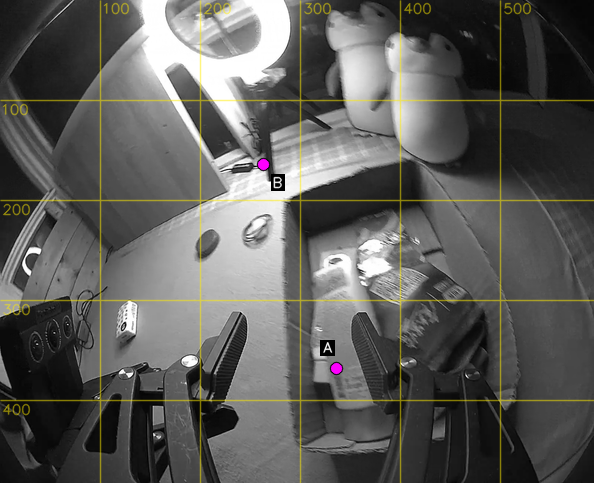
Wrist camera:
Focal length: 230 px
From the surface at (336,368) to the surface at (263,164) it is 0.45 m.
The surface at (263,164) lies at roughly 0.48 m from the camera.
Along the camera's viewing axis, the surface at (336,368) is 0.15 m out.
